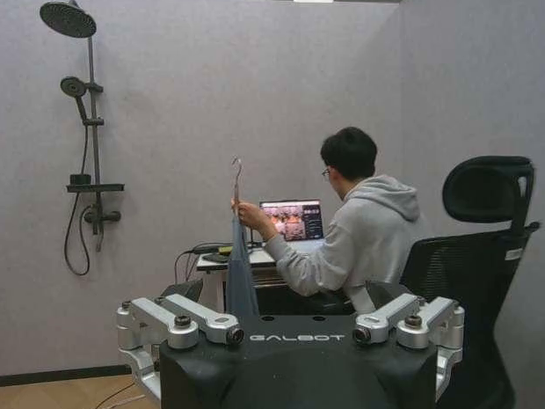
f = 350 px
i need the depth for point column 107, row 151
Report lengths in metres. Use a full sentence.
The camera is separated from point column 107, row 151 by 1.97 m.

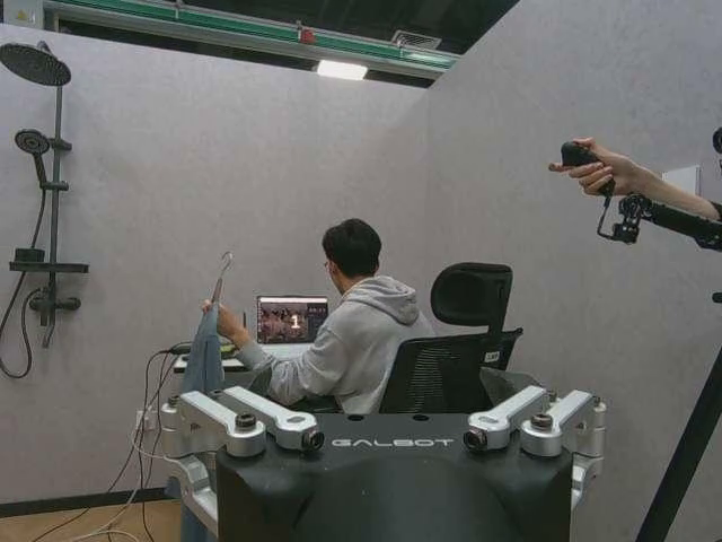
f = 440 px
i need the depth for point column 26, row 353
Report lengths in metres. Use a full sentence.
The camera is separated from point column 26, row 353 by 1.99 m.

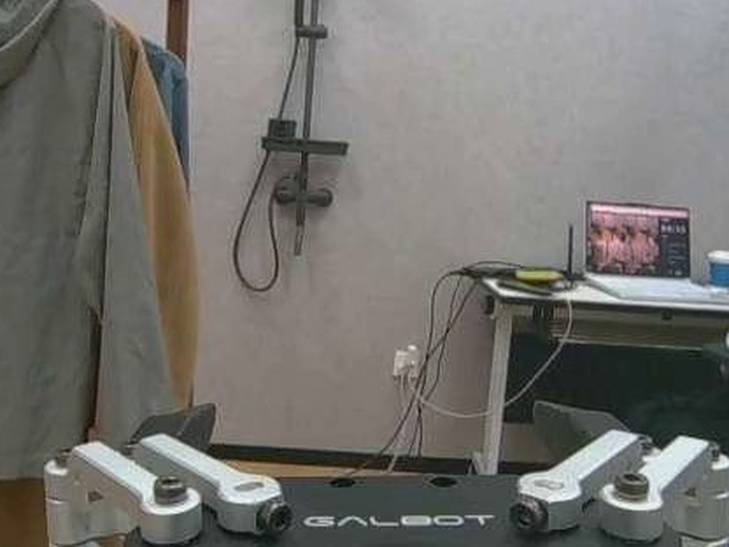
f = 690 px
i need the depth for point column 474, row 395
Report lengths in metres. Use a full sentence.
The camera is separated from point column 474, row 395 by 2.44 m.

